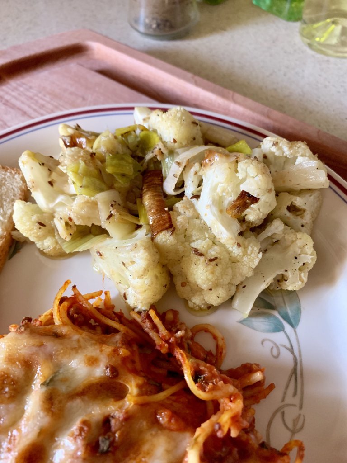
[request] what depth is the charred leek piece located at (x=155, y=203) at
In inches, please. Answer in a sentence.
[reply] That's 14.1 in.
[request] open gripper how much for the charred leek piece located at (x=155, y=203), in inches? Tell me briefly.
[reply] 0.5 in wide.
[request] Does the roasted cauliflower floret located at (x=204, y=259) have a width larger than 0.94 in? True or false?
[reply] True
